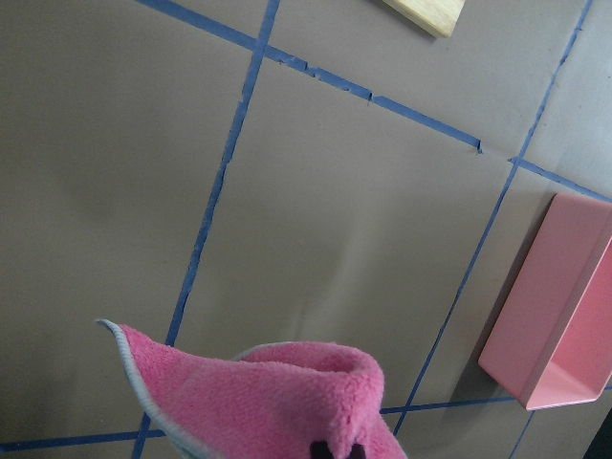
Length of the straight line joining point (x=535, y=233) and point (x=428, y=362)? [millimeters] 253 millimeters
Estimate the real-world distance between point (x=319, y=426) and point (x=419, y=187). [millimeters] 415 millimeters
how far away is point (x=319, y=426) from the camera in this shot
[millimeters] 144 millimeters
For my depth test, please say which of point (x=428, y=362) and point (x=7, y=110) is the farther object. Point (x=428, y=362)
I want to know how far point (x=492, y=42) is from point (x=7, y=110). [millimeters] 475 millimeters
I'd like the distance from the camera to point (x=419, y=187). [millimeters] 522 millimeters
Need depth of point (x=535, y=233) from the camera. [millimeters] 674 millimeters
